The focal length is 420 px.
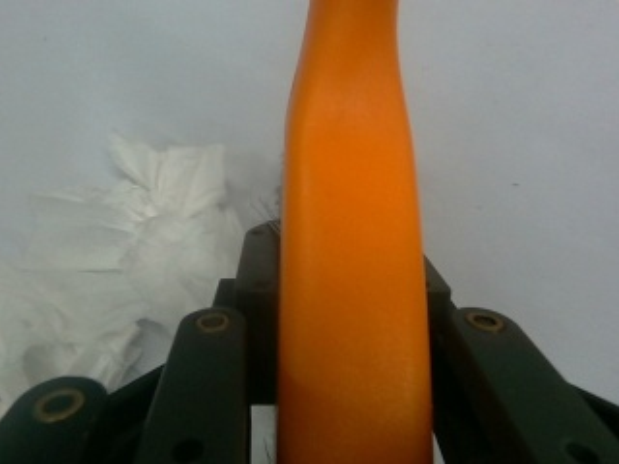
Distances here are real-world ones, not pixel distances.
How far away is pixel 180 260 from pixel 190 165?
0.03 metres

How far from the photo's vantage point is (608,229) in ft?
0.49

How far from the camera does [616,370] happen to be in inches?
5.27

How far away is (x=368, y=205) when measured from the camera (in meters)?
0.08

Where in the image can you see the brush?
[351, 240]

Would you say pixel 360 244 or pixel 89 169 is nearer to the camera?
pixel 360 244

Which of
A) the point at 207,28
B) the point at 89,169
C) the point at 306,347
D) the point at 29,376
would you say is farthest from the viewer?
the point at 207,28

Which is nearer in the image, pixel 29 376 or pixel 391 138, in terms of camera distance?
pixel 391 138

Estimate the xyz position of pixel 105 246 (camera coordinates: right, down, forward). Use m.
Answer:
(-0.064, 0.005, 0.127)

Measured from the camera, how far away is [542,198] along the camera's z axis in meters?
0.15

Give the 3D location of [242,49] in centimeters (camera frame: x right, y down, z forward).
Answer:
(-2.8, -7.7, 17.6)

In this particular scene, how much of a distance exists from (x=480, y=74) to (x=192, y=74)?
11.7 cm

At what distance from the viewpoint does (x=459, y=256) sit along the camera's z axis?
0.481 feet

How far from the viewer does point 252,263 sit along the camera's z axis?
0.296 feet

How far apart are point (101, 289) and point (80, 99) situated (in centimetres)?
9.2

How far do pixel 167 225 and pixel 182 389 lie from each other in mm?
82

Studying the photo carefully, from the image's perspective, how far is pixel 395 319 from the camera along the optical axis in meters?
0.07

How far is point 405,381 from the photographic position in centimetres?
6.7
